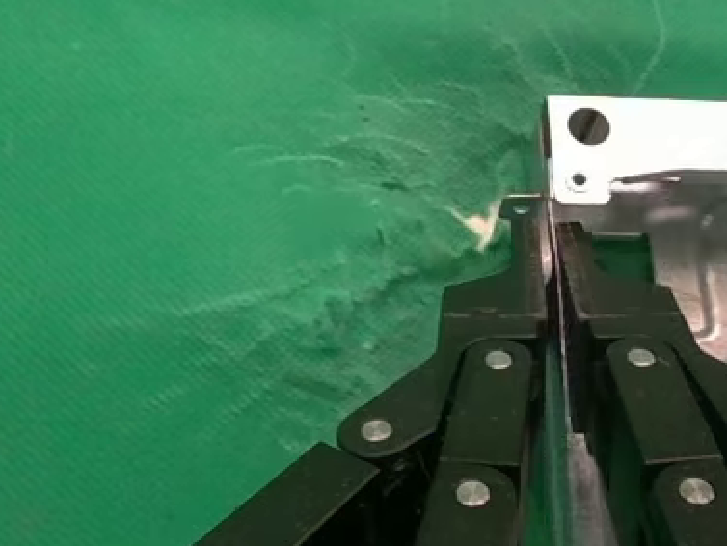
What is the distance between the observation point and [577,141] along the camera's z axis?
6.28 inches

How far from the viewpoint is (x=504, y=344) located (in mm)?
118

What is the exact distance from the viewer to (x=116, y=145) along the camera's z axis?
0.18 meters

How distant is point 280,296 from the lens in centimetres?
17.7

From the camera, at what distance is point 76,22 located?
0.615 feet

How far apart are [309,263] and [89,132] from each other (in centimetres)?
5.2

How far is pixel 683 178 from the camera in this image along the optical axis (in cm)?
15.5

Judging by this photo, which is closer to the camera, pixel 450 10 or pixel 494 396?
pixel 494 396

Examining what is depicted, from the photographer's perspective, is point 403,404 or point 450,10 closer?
point 403,404

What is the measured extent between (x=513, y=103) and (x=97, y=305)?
0.322ft

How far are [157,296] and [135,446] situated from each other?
29 mm

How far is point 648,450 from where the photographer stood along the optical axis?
3.60 inches

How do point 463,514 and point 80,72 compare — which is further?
point 80,72

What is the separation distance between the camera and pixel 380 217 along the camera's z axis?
183 mm

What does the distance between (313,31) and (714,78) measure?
98 mm

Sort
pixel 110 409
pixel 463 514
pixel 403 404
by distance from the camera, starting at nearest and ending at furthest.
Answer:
1. pixel 463 514
2. pixel 403 404
3. pixel 110 409

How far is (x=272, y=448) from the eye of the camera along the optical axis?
170 mm

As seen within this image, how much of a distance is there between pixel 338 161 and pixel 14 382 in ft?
0.25

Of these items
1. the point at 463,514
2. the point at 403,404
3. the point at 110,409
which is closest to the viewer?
the point at 463,514

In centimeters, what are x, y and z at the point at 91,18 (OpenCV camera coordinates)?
(-5.7, -5.4, 18.8)

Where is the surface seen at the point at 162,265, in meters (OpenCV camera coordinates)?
(-0.039, -0.002, 0.178)

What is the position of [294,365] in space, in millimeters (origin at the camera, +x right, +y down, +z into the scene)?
(-13, 18, 174)

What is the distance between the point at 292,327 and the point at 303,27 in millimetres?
67
